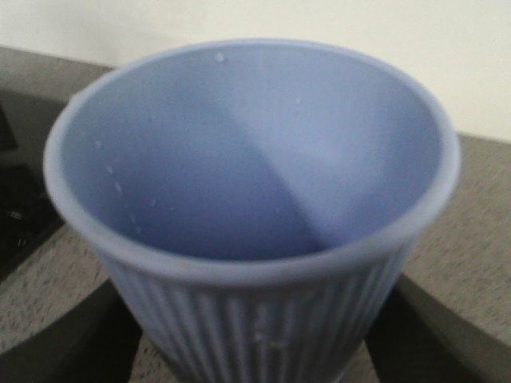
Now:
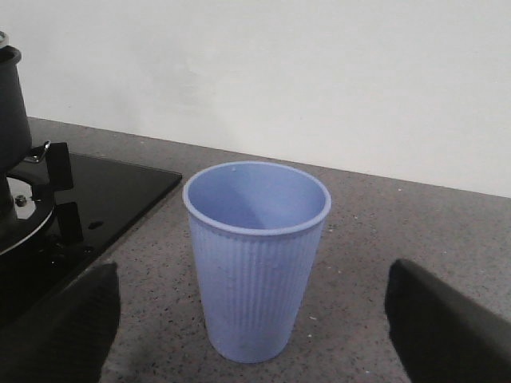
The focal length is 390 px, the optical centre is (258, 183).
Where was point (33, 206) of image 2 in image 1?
out of view
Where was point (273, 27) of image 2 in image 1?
out of view
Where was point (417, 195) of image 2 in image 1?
[469, 155]
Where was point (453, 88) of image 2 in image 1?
out of view
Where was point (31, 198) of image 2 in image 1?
out of view
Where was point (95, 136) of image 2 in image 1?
[70, 69]
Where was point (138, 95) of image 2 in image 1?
[115, 16]
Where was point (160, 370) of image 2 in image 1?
out of view
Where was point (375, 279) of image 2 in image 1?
hidden
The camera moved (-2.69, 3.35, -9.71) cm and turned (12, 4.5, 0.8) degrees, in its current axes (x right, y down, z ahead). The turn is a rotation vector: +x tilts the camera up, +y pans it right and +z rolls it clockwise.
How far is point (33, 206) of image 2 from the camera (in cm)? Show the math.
Same point in image 1: out of view, so can't triangulate
Estimated depth ≈ 35.9 cm
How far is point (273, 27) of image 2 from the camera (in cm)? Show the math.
Same point in image 1: out of view, so can't triangulate
Estimated depth ≈ 46.1 cm
